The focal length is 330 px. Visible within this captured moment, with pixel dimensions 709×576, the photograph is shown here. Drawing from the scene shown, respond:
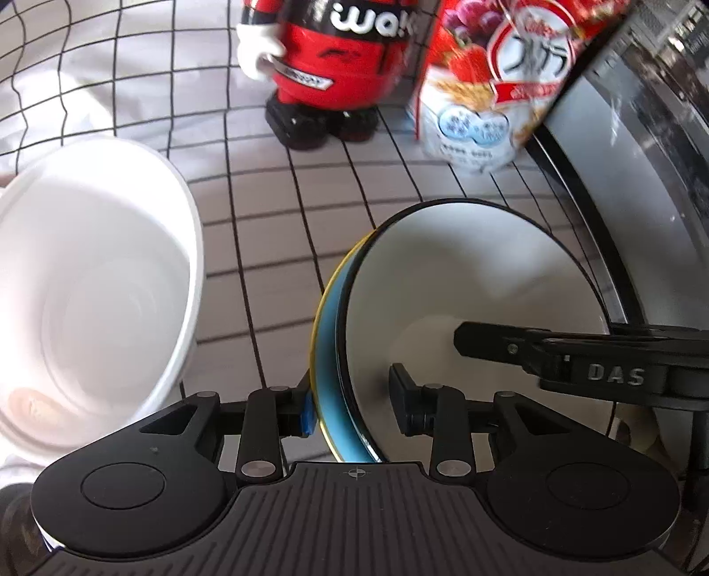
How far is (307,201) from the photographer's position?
228 mm

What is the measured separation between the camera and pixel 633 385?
0.080m

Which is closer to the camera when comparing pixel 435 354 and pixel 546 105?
pixel 435 354

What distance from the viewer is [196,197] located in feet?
0.681

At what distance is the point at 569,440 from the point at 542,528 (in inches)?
1.18

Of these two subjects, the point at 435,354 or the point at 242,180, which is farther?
the point at 242,180

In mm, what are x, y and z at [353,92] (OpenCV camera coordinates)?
(-1, -127, 188)

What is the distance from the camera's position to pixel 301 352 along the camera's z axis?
0.191 m

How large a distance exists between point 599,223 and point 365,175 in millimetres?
243

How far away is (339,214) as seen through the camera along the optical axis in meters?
0.231

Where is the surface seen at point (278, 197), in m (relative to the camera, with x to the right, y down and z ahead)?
(-0.054, -0.065, 0.223)

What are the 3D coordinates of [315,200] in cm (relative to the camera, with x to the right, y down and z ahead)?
(-2.8, -6.4, 23.0)

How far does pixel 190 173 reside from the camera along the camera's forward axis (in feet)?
0.695

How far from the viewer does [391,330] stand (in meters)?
0.152

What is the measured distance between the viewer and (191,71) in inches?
7.66

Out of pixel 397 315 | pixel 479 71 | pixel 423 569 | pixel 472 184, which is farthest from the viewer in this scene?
pixel 472 184

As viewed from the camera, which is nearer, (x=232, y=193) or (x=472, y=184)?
(x=232, y=193)

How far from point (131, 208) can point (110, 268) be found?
5.9 centimetres

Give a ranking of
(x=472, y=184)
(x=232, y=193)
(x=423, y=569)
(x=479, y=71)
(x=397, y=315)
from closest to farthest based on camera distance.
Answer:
(x=423, y=569)
(x=397, y=315)
(x=479, y=71)
(x=232, y=193)
(x=472, y=184)

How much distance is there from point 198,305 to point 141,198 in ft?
0.253

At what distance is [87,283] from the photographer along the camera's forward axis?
0.166 metres

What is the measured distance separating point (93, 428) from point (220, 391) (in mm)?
89

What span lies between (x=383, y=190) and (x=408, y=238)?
11.7 cm
